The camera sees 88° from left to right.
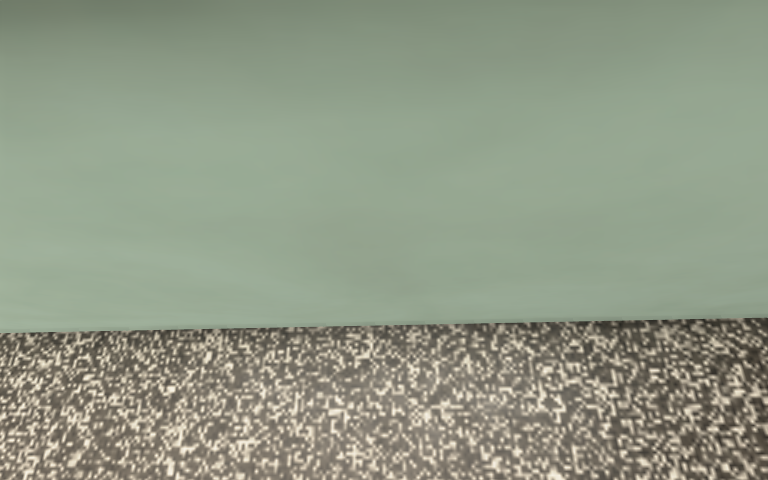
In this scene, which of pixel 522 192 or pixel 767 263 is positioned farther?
pixel 767 263

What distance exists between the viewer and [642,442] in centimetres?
75.2

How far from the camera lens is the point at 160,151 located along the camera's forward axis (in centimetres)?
23.6

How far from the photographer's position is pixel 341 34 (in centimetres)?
15.9

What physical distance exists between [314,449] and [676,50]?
855mm

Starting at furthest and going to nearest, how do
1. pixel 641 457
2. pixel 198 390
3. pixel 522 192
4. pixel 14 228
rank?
pixel 198 390
pixel 641 457
pixel 14 228
pixel 522 192

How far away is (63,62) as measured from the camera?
0.17m

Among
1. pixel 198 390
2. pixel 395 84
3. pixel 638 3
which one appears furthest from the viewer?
pixel 198 390

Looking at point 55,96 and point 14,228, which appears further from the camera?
point 14,228

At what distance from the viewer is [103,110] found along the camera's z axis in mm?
201

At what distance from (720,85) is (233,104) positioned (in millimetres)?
234

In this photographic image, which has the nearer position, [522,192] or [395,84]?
[395,84]

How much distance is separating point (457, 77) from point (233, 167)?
151 millimetres

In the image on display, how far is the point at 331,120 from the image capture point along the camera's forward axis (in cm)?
20.9

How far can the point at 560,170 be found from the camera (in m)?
0.26

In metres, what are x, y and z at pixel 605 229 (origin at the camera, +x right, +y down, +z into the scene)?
(0.199, -0.009, 0.355)

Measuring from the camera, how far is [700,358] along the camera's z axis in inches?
31.23

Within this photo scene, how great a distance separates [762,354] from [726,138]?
2.749ft

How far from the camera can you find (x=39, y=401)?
89.4 centimetres

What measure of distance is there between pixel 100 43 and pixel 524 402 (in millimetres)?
853

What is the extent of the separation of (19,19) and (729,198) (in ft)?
1.41

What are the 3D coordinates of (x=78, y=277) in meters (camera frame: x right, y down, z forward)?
(-0.383, 0.047, 0.495)

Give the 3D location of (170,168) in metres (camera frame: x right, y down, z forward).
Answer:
(-0.137, -0.046, 0.254)
